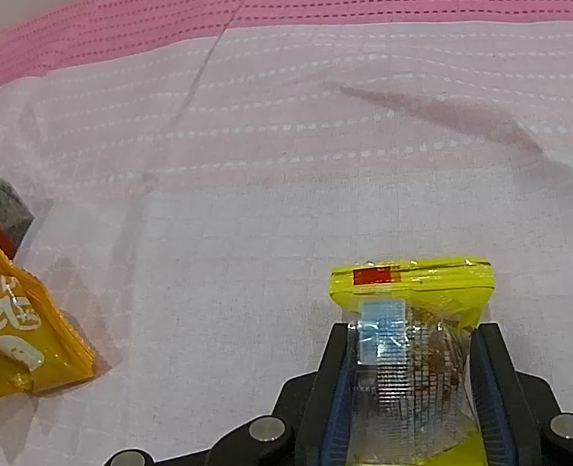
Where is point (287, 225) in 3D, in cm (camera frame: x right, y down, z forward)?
(0.0, -0.2, 16.2)

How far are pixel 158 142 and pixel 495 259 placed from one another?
155mm

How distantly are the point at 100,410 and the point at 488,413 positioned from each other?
115mm

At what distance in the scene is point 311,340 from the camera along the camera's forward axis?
13.4 cm

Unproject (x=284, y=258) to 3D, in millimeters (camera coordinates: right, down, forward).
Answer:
(-1, 8, 154)

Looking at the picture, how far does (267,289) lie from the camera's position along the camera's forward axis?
0.15m

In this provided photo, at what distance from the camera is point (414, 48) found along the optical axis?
21.8 centimetres

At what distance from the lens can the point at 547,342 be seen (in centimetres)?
11.4

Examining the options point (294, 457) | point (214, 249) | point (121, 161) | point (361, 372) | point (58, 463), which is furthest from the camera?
point (121, 161)

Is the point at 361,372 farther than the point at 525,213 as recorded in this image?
No

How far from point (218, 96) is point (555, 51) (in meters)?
0.17

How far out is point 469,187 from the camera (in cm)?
15.3

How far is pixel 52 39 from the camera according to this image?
13.62 inches

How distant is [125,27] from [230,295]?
26.0 centimetres

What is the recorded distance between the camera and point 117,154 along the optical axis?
213mm

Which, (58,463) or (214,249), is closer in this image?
(58,463)

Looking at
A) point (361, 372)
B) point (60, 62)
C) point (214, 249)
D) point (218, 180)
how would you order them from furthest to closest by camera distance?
point (60, 62), point (218, 180), point (214, 249), point (361, 372)

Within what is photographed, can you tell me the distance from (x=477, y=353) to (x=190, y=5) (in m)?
0.31

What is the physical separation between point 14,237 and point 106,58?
15.5 centimetres

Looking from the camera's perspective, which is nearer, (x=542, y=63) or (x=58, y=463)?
(x=58, y=463)

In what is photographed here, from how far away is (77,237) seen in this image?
0.610 ft

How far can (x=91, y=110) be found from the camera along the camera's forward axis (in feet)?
0.82

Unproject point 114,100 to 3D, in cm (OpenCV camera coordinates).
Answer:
(-10.1, -7.2, 24.8)
